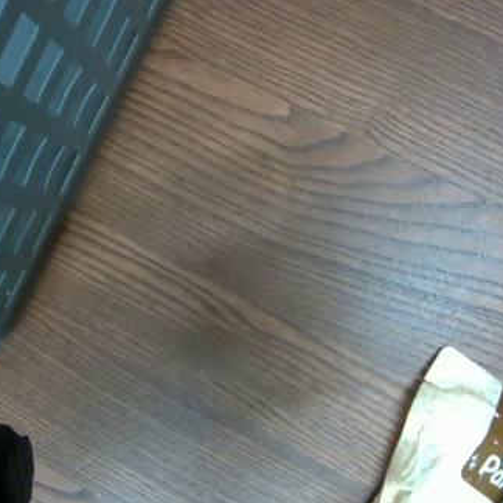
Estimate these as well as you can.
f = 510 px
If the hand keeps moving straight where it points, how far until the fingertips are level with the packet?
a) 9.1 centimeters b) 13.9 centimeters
b
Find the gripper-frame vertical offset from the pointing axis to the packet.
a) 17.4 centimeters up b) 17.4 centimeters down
b
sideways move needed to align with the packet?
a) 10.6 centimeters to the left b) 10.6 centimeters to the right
b
